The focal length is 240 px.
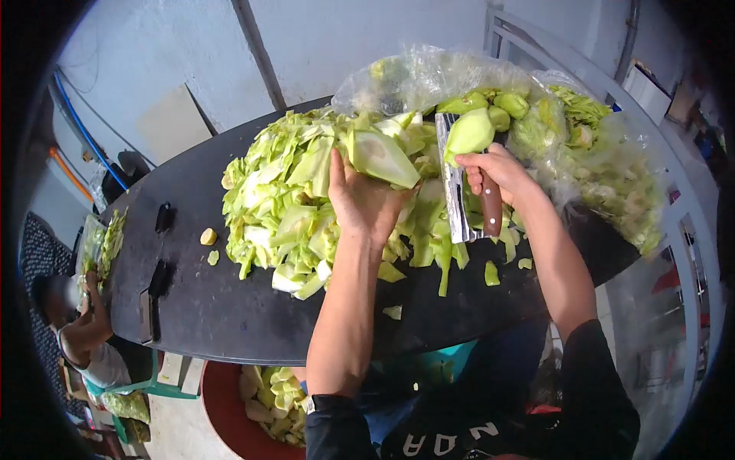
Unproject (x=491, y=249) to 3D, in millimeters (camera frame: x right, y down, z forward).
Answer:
(202, 37, 378)

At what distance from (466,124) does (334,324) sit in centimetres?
33.8

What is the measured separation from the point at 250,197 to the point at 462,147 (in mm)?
391

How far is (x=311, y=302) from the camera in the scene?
0.371 m

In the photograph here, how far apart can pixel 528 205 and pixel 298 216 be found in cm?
35.5

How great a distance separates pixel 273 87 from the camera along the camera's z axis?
3.562 feet

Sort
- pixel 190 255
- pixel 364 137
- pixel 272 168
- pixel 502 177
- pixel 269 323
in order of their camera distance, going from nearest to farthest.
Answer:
pixel 502 177 → pixel 364 137 → pixel 269 323 → pixel 272 168 → pixel 190 255

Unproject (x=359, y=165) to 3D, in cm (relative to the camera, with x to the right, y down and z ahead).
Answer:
(-2.4, -8.4, 30.7)

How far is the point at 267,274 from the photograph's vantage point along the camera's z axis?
400 millimetres

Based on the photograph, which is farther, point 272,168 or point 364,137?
point 272,168

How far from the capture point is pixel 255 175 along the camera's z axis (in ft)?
1.316

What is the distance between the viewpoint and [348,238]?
0.279 meters

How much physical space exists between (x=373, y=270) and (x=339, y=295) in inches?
2.09

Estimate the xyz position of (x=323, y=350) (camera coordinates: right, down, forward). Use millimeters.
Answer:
(-68, 154, 262)

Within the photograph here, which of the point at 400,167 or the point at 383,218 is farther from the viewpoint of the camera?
the point at 400,167

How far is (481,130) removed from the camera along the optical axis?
1.008 ft

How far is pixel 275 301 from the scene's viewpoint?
376 millimetres

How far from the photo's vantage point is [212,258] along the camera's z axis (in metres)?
0.428

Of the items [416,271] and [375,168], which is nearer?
[375,168]

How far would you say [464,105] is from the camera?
1.591 ft

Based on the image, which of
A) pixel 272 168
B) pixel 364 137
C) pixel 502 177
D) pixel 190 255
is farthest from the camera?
pixel 190 255

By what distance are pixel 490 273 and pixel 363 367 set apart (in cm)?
24.9

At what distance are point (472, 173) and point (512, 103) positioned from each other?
0.320m
